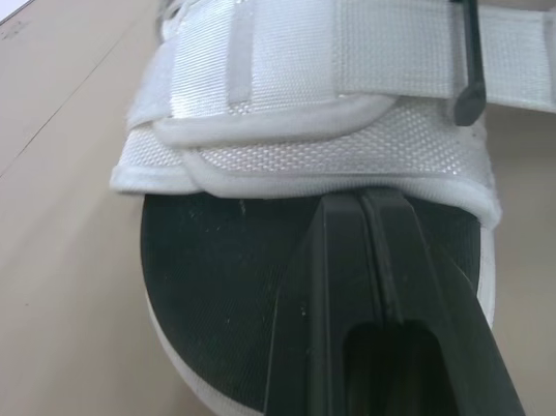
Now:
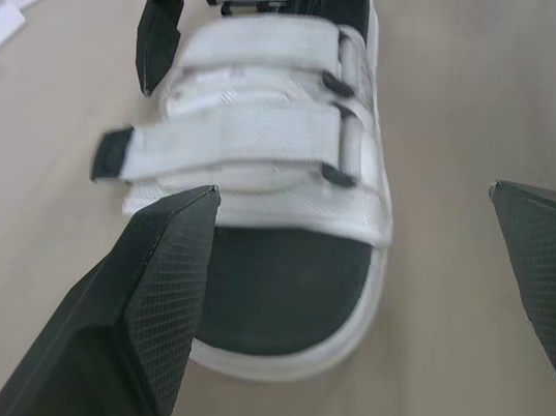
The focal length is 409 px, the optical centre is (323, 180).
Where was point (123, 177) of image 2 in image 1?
moved
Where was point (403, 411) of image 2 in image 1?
out of view
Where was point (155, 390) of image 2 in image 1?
on the gripper
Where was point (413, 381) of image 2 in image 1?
out of view
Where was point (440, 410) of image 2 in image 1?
out of view
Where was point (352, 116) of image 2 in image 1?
moved
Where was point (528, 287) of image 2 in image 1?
on the gripper
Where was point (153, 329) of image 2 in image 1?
on the gripper
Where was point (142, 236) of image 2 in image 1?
on the gripper
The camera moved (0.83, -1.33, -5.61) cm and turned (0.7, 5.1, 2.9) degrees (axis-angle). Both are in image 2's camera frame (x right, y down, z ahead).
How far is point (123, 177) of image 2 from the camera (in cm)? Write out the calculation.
In image 1: it moved, so can't triangulate
Depth by eye ≈ 17.7 cm
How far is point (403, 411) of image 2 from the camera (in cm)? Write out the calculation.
In image 1: out of view, so can't triangulate
Depth by eye ≈ 14.0 cm
